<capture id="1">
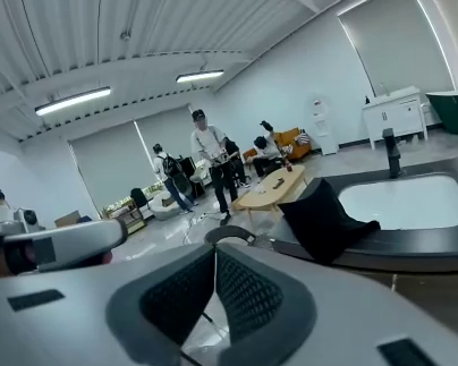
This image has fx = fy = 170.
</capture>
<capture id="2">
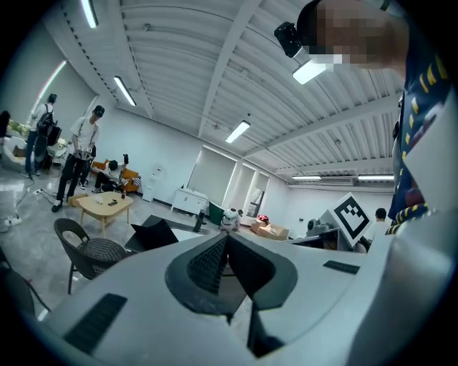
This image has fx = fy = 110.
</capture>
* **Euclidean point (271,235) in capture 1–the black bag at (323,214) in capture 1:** 0.20 m
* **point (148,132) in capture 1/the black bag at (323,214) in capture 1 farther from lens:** Point (148,132) in capture 1
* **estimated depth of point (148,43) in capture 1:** 1.84 m
